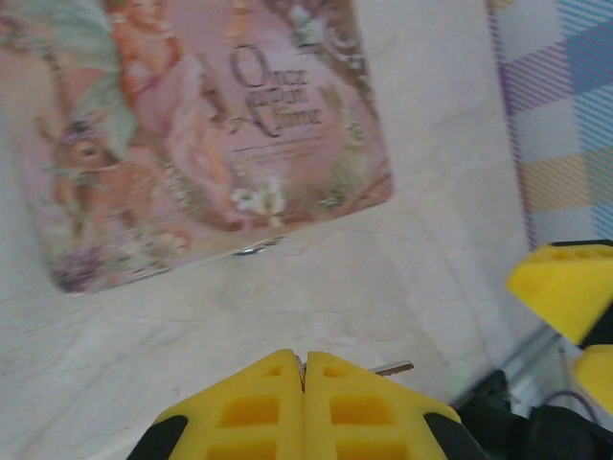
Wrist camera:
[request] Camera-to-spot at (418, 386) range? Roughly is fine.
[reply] Close to 436 mm.
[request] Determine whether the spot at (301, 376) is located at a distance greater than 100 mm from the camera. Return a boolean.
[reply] False
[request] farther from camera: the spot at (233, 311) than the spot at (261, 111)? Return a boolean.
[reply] True
